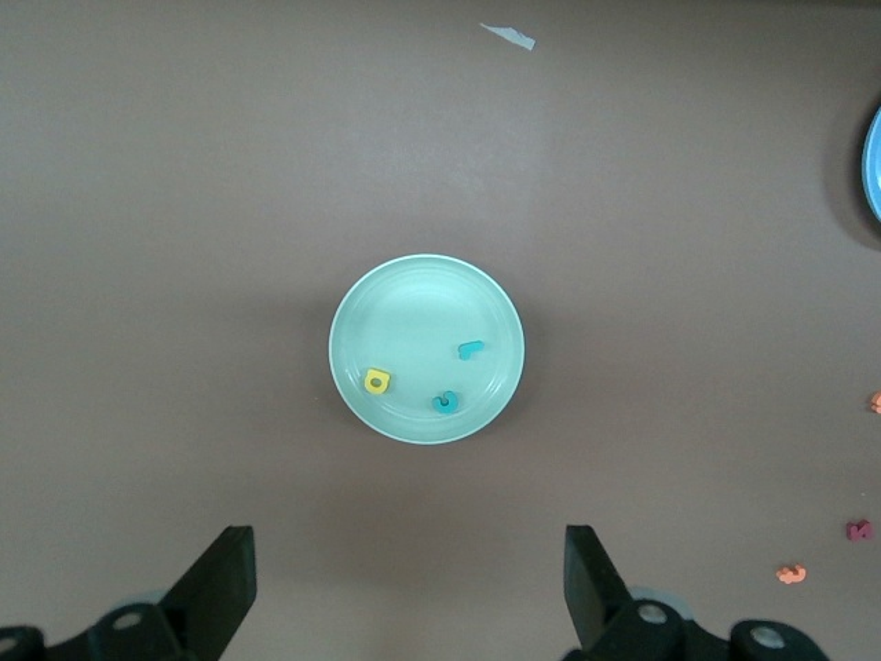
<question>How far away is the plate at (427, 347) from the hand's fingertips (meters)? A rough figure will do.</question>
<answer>0.40 m.</answer>
